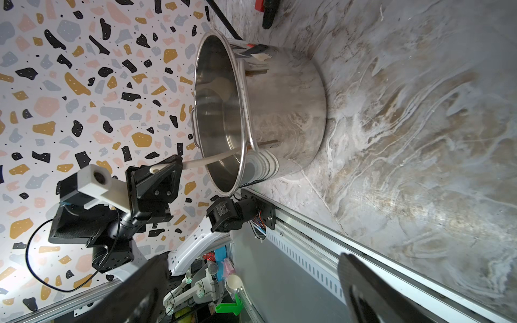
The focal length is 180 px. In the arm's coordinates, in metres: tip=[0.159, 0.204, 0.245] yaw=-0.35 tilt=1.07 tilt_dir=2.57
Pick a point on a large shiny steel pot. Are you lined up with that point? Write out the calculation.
Large shiny steel pot: pixel (259, 111)
Where the gripper would land if it went straight down: (436, 181)
Offset right in the image ≈ -0.146 m
Offset up in the image ≈ 0.068 m
Image right, in the arm's axes = (cos(yaw), sin(yaw)) = (cos(-0.35), sin(-0.35)) = (0.939, -0.343)
Image up, in the arm's axes = (-sin(yaw), cos(yaw)) = (0.343, 0.939)
Move = offset right × image right + offset up × image up = -0.146 × (0.939, -0.343) + 0.068 × (0.343, 0.939) = (-0.114, 0.114) m
New position = tip + move = (0.159, 0.204) + (-0.114, 0.114) = (0.045, 0.318) m
Length of the move = √((-0.114)² + 0.114²) = 0.161 m
Lined up (within 0.02 m)? 0.161 ≥ 0.02, so no
